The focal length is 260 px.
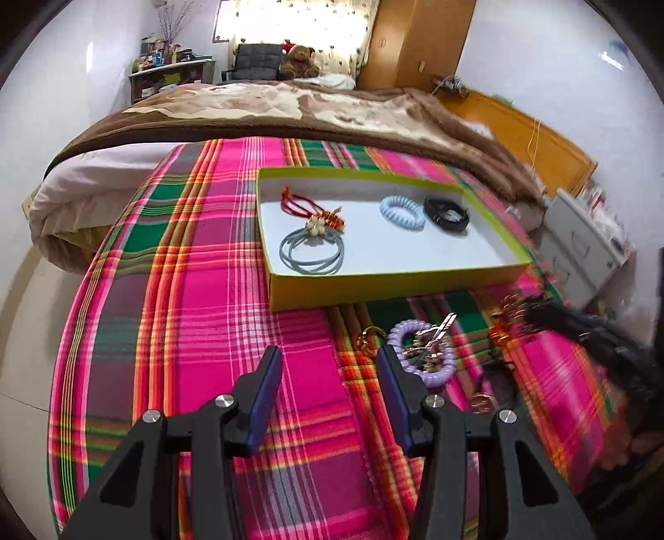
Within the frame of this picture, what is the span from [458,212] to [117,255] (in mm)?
382

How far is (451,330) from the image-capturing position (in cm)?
18.2

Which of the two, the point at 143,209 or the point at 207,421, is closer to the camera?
the point at 207,421

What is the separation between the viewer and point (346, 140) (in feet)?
1.653

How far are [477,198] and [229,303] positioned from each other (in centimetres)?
43.2

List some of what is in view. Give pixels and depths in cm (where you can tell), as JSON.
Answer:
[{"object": "red cord knot", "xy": [334, 221]}, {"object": "pale blue coil", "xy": [403, 211], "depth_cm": 27.7}, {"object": "small gold ring", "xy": [363, 337]}, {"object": "yellow-green tray", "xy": [394, 286], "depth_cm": 17.3}, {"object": "lilac coil", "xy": [432, 380], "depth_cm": 14.3}, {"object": "black band", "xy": [446, 213]}]

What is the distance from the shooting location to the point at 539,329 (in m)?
0.131

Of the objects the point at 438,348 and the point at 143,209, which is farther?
the point at 143,209

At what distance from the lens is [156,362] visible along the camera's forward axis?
12.2 centimetres

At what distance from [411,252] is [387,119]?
1.137 metres

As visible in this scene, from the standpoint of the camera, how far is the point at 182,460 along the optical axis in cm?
9.1

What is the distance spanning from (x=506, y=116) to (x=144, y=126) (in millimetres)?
1836

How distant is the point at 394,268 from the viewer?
0.211 m

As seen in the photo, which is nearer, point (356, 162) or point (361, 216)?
point (361, 216)

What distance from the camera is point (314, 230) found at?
0.669 ft

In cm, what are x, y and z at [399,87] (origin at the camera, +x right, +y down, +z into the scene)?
(56.0, -155.5, 149.2)

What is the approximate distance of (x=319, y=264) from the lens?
19.5 cm

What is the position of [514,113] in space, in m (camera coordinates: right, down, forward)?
(1.163, -1.074, 0.987)
